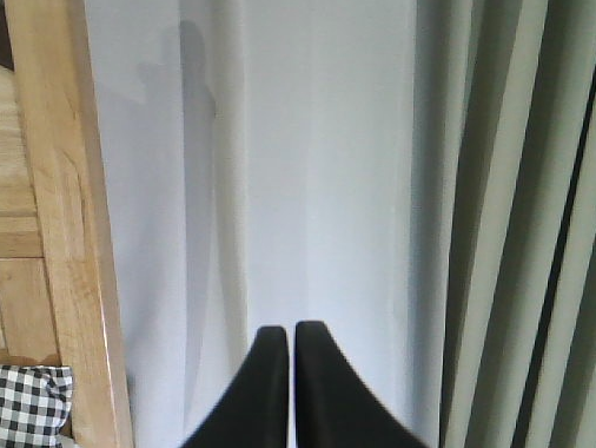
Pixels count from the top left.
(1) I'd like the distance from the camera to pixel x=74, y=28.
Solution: about 0.598 metres
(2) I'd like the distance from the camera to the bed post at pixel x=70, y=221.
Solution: about 0.658 metres
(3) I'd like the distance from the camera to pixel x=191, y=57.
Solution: about 0.741 metres
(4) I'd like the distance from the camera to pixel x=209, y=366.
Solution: about 0.845 metres
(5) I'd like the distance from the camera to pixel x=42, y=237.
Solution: about 0.667 metres
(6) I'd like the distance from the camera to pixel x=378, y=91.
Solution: about 0.738 metres
